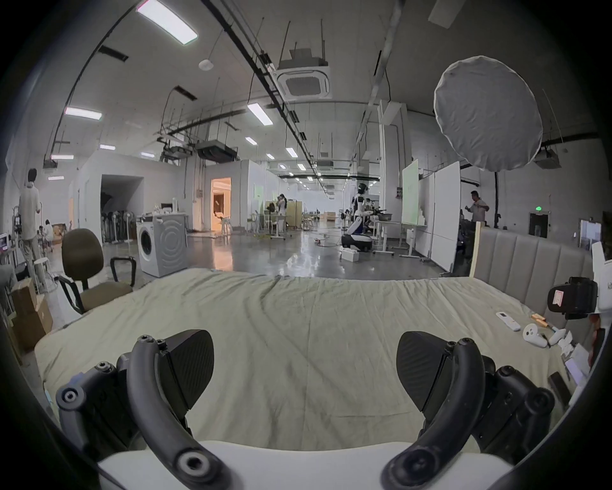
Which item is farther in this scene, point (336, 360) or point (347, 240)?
point (347, 240)

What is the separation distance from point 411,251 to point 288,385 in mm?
3967

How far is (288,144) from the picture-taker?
23.032 ft

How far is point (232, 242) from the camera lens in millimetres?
4967

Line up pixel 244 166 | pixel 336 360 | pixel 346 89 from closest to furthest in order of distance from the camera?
pixel 336 360 → pixel 346 89 → pixel 244 166

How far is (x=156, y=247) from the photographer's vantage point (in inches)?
71.92

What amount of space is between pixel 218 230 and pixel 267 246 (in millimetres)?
3708

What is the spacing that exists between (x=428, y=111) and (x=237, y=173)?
25.841 feet

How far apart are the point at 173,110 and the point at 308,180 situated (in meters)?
6.30

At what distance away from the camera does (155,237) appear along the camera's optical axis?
5.867ft

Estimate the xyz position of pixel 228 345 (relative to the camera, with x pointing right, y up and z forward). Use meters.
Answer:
(-0.220, -0.279, 0.432)

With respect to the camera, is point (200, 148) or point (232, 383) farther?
point (200, 148)

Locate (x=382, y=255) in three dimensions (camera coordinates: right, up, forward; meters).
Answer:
(1.651, -0.199, 3.728)

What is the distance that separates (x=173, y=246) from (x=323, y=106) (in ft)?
21.78

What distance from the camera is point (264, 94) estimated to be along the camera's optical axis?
3683mm

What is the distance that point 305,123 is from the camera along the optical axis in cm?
636.4

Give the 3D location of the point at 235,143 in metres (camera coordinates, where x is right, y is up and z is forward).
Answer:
(-2.982, 4.300, 6.446)

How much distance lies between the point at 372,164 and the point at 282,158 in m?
3.96

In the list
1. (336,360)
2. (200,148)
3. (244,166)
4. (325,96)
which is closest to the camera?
(336,360)

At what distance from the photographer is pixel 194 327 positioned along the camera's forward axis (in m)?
0.48

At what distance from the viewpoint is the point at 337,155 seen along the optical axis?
24.711 ft

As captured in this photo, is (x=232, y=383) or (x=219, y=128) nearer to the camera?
(x=232, y=383)

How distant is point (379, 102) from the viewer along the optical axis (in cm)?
478.4
